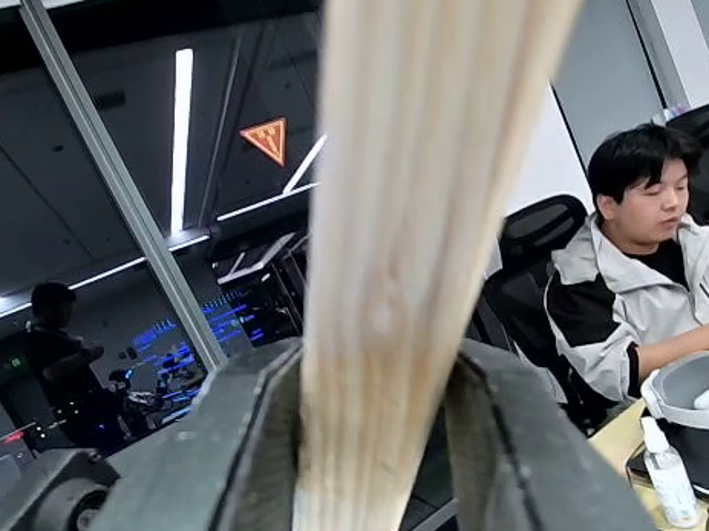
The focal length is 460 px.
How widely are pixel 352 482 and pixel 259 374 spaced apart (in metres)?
0.032

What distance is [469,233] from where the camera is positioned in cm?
6.4

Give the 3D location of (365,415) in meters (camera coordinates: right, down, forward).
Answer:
(0.002, 0.026, 0.078)

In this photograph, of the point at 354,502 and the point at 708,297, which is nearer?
the point at 354,502

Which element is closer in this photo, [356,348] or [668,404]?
[356,348]

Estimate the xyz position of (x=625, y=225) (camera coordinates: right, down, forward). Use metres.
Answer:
(0.603, -0.087, 1.030)

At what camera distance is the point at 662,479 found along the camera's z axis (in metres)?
0.522

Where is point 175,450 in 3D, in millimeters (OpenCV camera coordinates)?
(-24, 25, 61)

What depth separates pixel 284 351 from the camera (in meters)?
0.083

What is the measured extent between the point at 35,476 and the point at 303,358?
141mm

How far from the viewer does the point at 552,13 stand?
0.053 meters

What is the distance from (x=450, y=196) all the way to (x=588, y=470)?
4.0 cm

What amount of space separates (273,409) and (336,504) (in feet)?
0.118

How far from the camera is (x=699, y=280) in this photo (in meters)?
1.053

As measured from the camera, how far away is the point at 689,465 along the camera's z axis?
581mm

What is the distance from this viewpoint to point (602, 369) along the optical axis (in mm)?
971

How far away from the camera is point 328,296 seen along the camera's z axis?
0.069 metres

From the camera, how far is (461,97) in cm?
5.8

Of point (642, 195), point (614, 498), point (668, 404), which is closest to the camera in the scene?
point (614, 498)

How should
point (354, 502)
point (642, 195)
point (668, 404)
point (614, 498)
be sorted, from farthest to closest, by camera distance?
point (642, 195) > point (668, 404) > point (354, 502) > point (614, 498)

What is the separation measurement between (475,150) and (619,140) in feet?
3.805

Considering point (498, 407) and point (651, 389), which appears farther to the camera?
point (651, 389)
